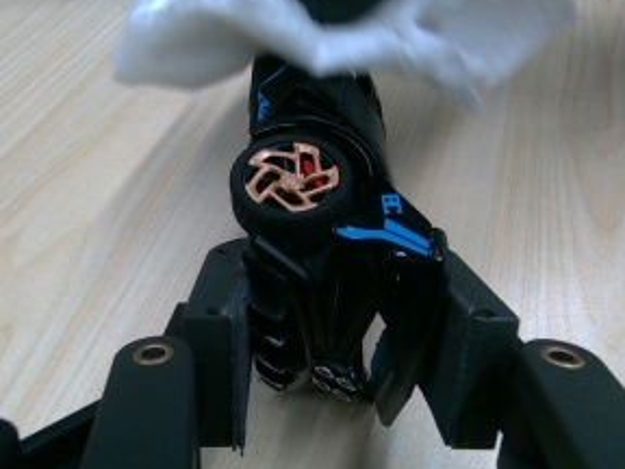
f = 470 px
(1) By what amount is the spot at <584, 153> deeper than the spot at <142, 424>? A rough figure will do. Reply in plain English.
Solution: 13 cm farther.
(2) Quick check: how far is the black toy car seen at <315, 203> from the spot at <176, 59>? A rough figure will do. Reply in plain English.
Solution: 5 cm or so.
(3) If you measured straight from the spot at <378, 381> to the spot at <450, 229> with a ruler, what would you get? A rough figure will do. Reply in plain English.
Solution: Around 8 cm.
(4) Estimate the true distance between the spot at <122, 116> and the spot at <584, 153>. A rough figure will do. Reply in plain English.
Solution: Around 18 cm.
(5) In this image, is the black toy car seen at <315, 203> over 5 cm away from the camera?
Solution: Yes.
